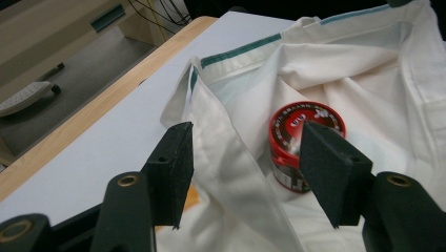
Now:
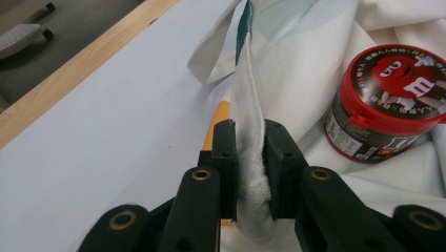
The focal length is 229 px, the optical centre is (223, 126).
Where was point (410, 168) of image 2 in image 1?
hidden
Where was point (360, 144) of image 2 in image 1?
[290, 178]
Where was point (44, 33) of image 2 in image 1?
[53, 88]
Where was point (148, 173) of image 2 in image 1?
hidden
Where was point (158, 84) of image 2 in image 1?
[142, 135]
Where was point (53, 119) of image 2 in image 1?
[53, 169]
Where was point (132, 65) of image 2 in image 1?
[121, 120]
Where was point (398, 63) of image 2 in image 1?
[303, 115]
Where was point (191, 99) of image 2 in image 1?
hidden
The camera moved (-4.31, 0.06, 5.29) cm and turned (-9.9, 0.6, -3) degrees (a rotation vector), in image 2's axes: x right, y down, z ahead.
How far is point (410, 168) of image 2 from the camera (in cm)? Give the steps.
In image 1: hidden, so can't triangulate
Depth ≈ 16.5 cm
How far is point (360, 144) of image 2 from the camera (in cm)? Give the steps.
In image 1: (290, 178)
Lens distortion: small
Corrected for the turn = (290, 178) rotated by (9.9, -0.6, 3) degrees = (284, 141)
Disparity in x = 284 − 360 = -76 px
Pixels from centre = 284 − 223 = 61 px
Depth = (focal length × move right − pixels from centre × move ahead) / disparity = (229 × (-4.31) − 61 × 5.29) / (-76) = (-986.99 − 322.69) / (-76) = -1309.68 / (-76) = 17.2 cm
